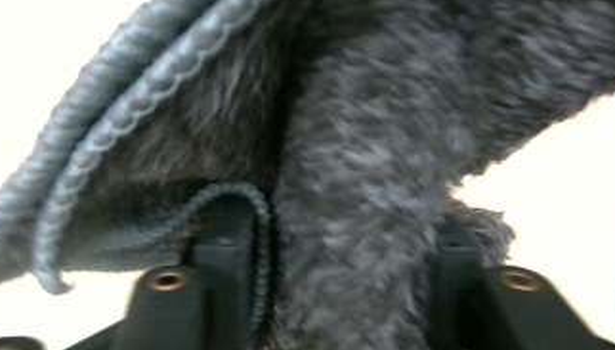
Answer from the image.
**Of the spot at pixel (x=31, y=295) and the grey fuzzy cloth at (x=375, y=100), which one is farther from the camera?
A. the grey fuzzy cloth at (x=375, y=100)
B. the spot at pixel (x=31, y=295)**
B.

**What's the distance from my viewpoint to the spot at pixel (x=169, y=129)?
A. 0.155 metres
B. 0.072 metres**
B.

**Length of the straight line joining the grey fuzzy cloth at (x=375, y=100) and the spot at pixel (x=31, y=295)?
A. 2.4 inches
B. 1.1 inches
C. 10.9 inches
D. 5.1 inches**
D.

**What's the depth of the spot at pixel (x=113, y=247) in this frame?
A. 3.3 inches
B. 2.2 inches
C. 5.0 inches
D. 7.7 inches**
A.

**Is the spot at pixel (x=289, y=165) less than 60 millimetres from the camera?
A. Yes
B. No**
B.

